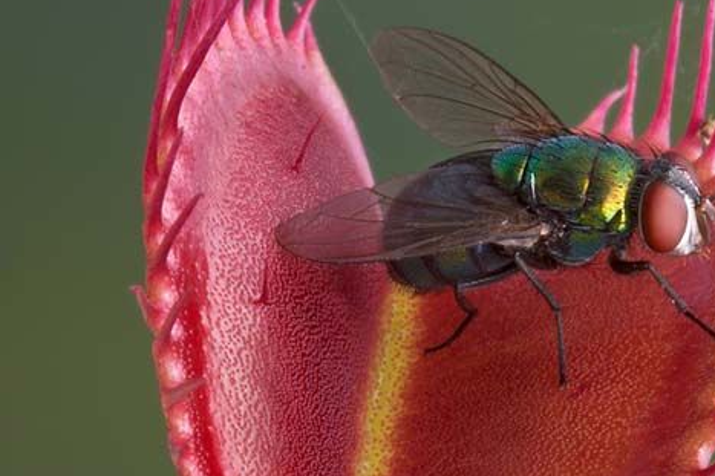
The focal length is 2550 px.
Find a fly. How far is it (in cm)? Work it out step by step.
Pixel: (502, 190)
Opposite edges: (285, 221), (708, 230)
Apparent span = √((708 − 285)² + (230 − 221)²) = 423 px
Actual span ≈ 1.0 cm
Distance = focal length × actual span ÷ apparent span = 2550 × 1.0 ÷ 423 = 6.0 cm
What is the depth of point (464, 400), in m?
0.061
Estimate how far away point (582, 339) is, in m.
0.062
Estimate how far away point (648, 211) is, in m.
0.062
